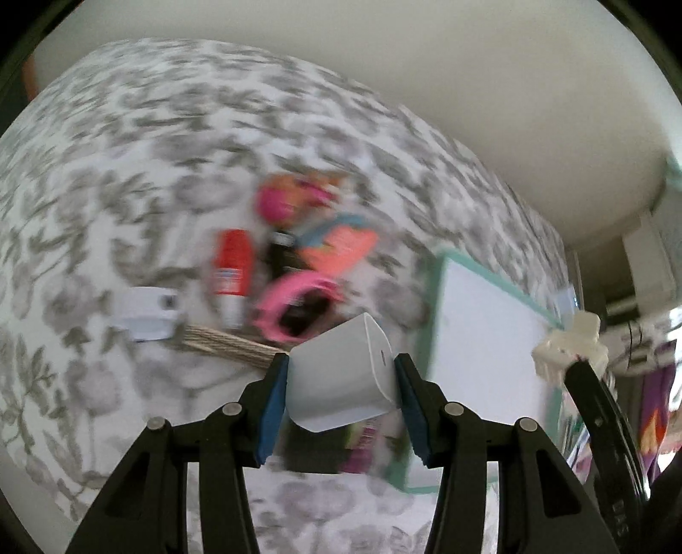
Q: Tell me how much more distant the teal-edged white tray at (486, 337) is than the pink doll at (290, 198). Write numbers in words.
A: three inches
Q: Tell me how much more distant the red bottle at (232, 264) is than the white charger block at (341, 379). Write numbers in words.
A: three inches
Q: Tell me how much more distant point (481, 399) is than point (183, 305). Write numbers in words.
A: three inches
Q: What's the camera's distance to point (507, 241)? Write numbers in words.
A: thirteen inches
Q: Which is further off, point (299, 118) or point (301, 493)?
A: point (299, 118)
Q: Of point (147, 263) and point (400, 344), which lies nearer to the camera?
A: point (147, 263)
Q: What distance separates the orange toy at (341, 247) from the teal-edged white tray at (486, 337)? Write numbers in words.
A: eight inches
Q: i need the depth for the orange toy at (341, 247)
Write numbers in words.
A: eight inches
